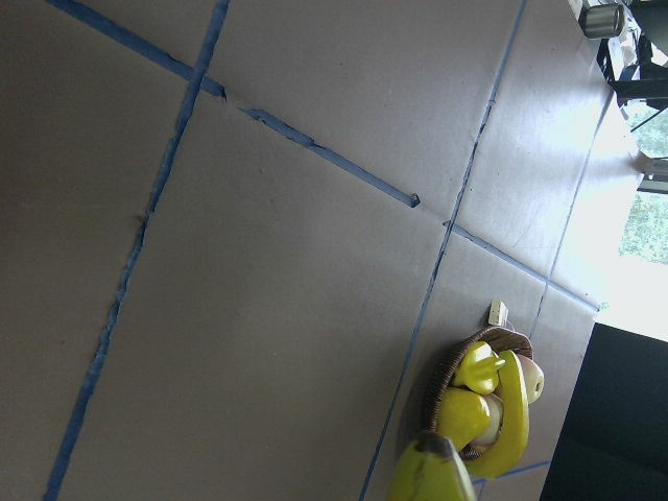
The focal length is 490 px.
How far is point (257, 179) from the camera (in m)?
0.406
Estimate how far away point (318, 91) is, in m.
0.433
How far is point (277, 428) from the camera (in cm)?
48.6
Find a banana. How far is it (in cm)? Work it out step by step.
Pixel: (502, 456)
Edges: (488, 478), (521, 371)
Size in the image = sqrt((521 - 488)^2 + (478 - 371)^2) = 112 px
Real size: about 15.8 cm
Distance = focal length * real size / size in the image = 490 * 15.8 / 112 = 69.1 cm
